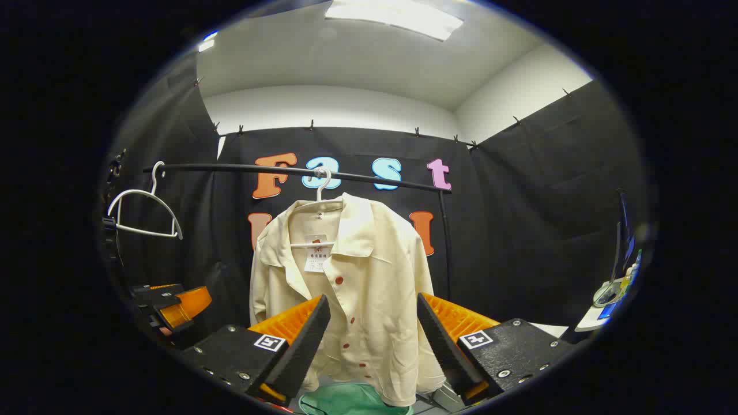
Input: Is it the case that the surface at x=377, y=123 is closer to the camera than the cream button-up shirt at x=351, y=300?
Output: Nope.
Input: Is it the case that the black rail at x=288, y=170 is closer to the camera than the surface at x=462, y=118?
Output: Yep.
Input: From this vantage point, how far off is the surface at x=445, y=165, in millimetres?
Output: About 1412 millimetres.
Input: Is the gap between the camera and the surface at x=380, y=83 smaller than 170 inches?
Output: Yep.
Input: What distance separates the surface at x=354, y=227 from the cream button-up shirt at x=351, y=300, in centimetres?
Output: The distance is about 16.5 centimetres.
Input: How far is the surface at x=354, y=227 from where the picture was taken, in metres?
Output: 0.353 metres from the camera.
